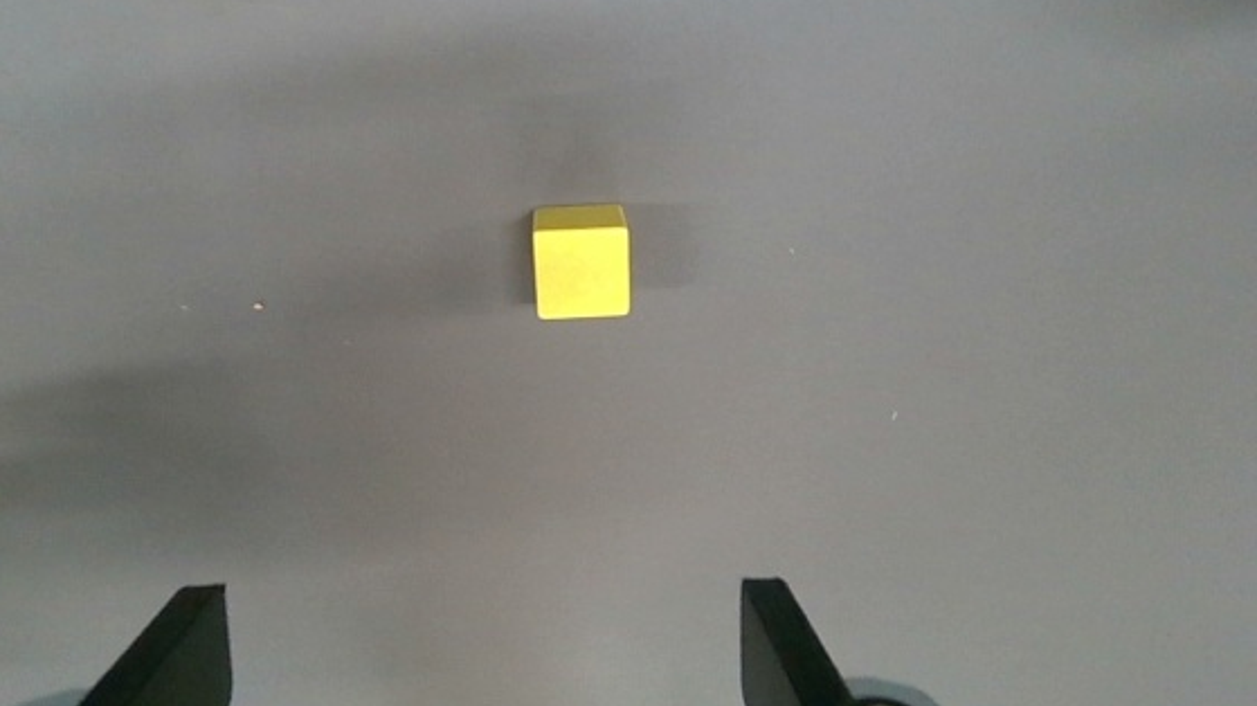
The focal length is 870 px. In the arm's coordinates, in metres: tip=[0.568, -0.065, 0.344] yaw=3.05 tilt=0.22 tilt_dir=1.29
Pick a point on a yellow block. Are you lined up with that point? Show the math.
Yellow block: at (579, 241)
Spot straight below the gripper: (542, 188)
Offset right in the image ≈ 0.020 m
Offset up in the image ≈ -0.018 m
Image right, in the arm's axes = (cos(yaw), sin(yaw)) = (cos(3.05), sin(3.05)) = (-0.996, 0.091)
Image up, in the arm's axes = (-sin(yaw), cos(yaw)) = (-0.091, -0.996)
Move = offset right · image right + offset up · image up = 0.020 · (-0.996, 0.091) + (-0.018) · (-0.091, -0.996) = (-0.018, 0.020) m
Goal = tip + move = (0.568, -0.065) + (-0.018, 0.020) = (0.550, -0.045) m
Distance to move = √((-0.018)² + 0.020²) = 0.027 m
Lined up (within 0.02 m)? 0.027 ≥ 0.02, so no
